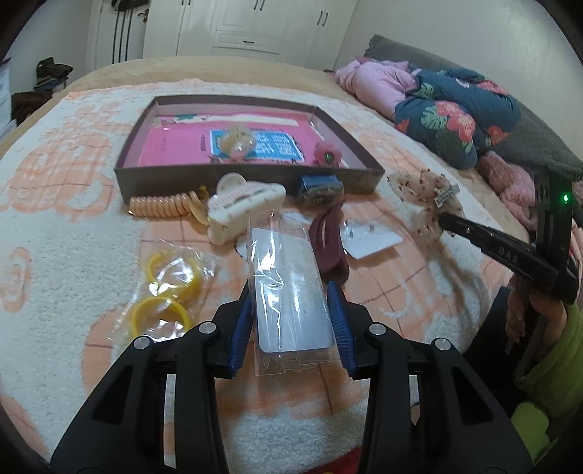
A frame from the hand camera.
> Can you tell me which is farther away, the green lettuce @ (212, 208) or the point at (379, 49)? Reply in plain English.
No green lettuce in view, so I can't say.
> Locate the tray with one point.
(176, 146)
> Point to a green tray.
I can't find the green tray in this picture.
